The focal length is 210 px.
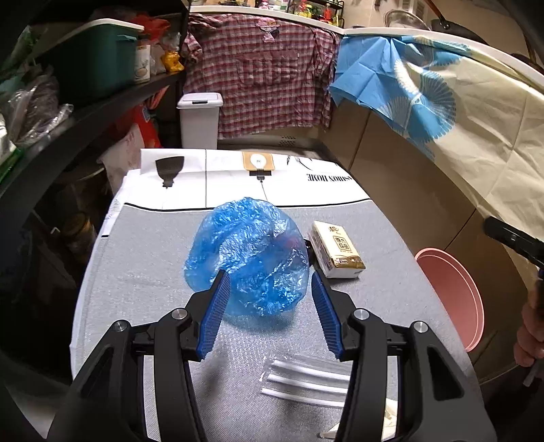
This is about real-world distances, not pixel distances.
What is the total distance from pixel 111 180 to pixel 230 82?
788 mm

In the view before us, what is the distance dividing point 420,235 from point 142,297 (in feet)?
2.423

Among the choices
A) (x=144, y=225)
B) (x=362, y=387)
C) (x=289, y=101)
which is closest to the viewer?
(x=362, y=387)

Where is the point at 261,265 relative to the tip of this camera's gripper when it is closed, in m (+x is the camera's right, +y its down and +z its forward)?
(-0.009, 0.004, 0.052)

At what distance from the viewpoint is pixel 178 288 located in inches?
7.81

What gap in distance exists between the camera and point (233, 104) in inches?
37.04

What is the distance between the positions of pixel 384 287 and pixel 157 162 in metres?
0.412

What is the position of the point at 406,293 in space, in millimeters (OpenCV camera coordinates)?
(182, 97, 230)

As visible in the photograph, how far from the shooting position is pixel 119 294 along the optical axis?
168 millimetres

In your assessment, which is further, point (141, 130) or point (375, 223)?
point (141, 130)

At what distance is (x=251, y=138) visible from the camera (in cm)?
115.1

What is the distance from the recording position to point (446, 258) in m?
0.360

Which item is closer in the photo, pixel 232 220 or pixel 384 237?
pixel 232 220

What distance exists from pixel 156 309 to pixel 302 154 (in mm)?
1210

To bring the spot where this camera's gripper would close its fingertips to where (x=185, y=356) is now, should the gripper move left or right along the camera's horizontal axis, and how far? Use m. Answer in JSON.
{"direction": "left", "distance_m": 0.030}

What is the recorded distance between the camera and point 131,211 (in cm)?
25.0

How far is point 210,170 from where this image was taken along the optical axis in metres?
0.344

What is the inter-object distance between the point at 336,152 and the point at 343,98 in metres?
0.300

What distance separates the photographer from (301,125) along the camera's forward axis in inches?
41.80

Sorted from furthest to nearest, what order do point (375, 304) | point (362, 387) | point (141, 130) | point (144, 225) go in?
point (141, 130)
point (144, 225)
point (375, 304)
point (362, 387)

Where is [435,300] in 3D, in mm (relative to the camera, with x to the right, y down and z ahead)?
(234, 113, 217)

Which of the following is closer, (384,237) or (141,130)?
(384,237)

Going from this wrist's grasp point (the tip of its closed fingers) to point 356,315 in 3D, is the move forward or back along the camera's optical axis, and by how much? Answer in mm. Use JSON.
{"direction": "back", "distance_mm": 58}

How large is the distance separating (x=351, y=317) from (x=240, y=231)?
0.497 ft

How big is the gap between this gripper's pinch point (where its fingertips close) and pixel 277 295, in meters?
0.048

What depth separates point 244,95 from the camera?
3.024ft

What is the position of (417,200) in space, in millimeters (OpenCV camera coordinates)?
(484, -71, 573)
